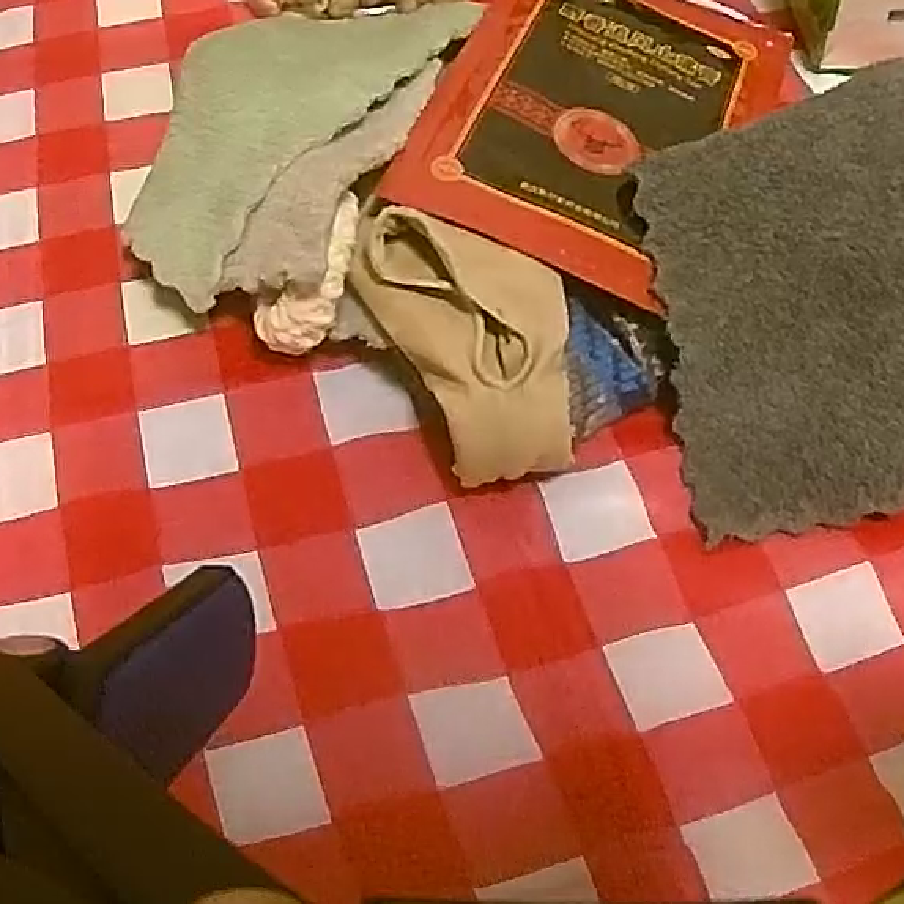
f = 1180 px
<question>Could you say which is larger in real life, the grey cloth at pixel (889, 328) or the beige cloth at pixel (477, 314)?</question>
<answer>The grey cloth</answer>
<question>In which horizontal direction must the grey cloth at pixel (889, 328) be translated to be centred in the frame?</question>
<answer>Left</answer>
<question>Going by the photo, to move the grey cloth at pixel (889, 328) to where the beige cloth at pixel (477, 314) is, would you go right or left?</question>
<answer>Left</answer>
